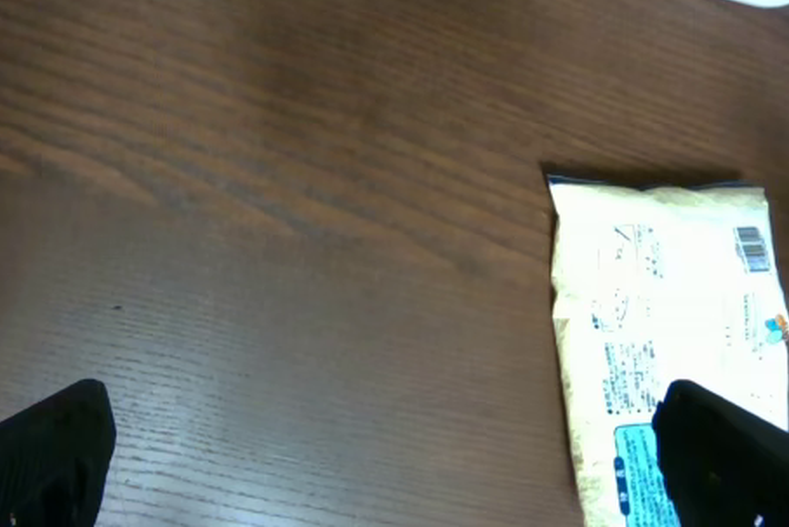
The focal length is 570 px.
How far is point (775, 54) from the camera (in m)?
0.359
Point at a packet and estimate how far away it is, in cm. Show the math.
Pixel: (671, 312)
Edges: (560, 352), (786, 347)
Size in pixels = √((786 − 560)² + (352 − 347)²) = 226 px
True size ≈ 11.7 cm
Depth = focal length × true size ÷ size in pixels = 570 × 11.7 ÷ 226 = 29.5 cm
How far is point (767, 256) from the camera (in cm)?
29.7
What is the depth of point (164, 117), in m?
0.284
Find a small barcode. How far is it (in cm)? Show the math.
Pixel: (751, 242)
Edges: (748, 228), (758, 272)
Size in pixels = √((758 − 748)² + (272 − 228)²) = 45 px
True size ≈ 2.4 cm
Depth = focal length × true size ÷ size in pixels = 570 × 2.4 ÷ 45 = 30.4 cm
